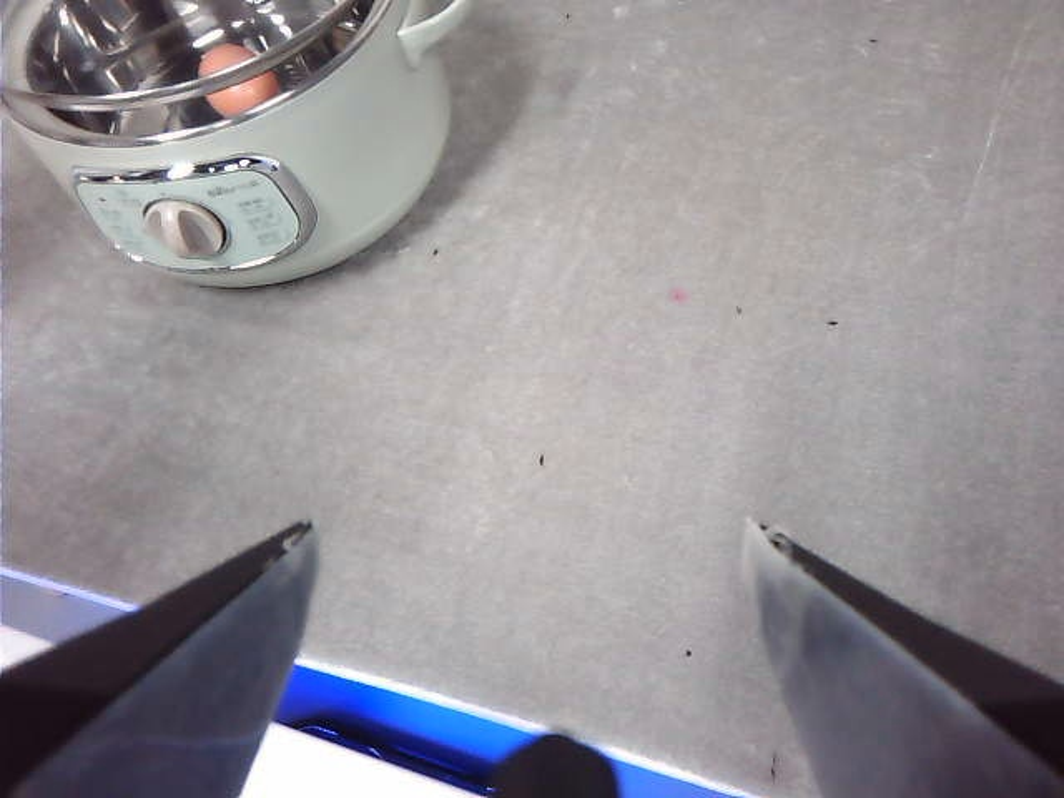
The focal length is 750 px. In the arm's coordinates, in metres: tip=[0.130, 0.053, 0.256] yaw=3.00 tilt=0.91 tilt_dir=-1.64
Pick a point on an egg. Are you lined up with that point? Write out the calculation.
Egg: pixel (245, 98)
Spot straight below the gripper: (586, 724)
Offset right in the image ≈ -0.154 m
Offset up in the image ≈ 0.260 m
Image right, in the arm's axes = (cos(yaw), sin(yaw)) = (cos(3.00), sin(3.00)) = (-0.990, 0.141)
Image up, in the arm's axes = (-sin(yaw), cos(yaw)) = (-0.141, -0.990)
Move = offset right * image right + offset up * image up = -0.154 * (-0.990, 0.141) + 0.260 * (-0.141, -0.990) = (0.116, -0.279) m
New position = tip + move = (0.130, 0.053) + (0.116, -0.279) = (0.246, -0.226) m
Distance to move = sqrt(0.116^2 + (-0.279)^2) = 0.302 m
Lined up (within 0.02 m)? 0.302 >= 0.02, so no
